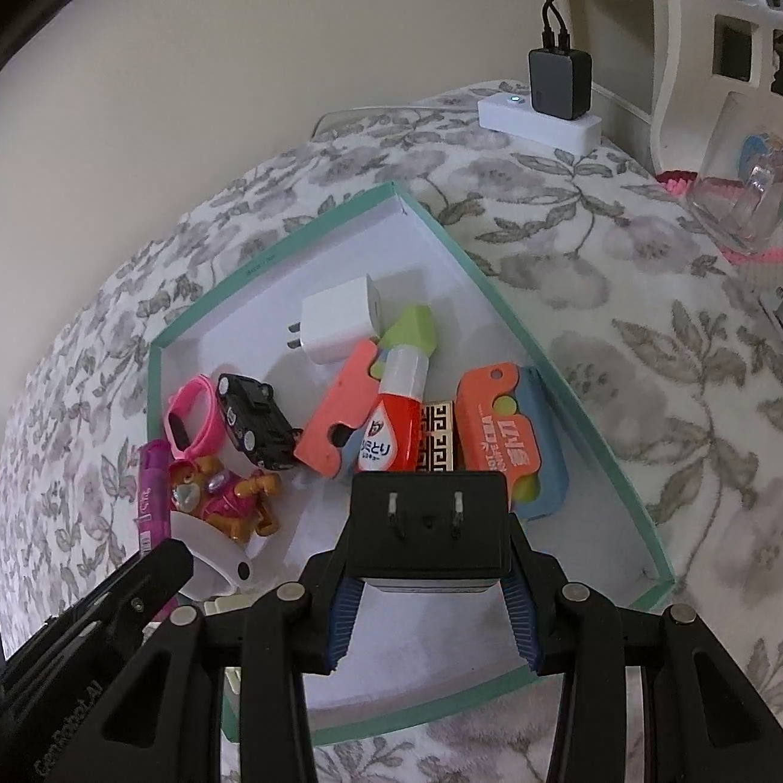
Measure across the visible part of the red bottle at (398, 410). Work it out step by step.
True size: about 2.1 cm
Edge pixels: (375, 406), (422, 414)
Apparent size = sqrt((422 - 375)^2 + (414 - 406)^2) = 48 px
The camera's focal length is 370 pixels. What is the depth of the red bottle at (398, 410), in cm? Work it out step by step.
Depth = focal length * true size / apparent size = 370 * 2.1 / 48 = 16.2 cm
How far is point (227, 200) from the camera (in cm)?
35.4
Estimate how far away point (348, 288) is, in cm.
19.9
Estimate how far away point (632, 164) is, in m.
0.231
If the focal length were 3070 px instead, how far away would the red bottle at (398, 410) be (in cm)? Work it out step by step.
Depth = focal length * true size / apparent size = 3070 * 2.1 / 48 = 134.3 cm
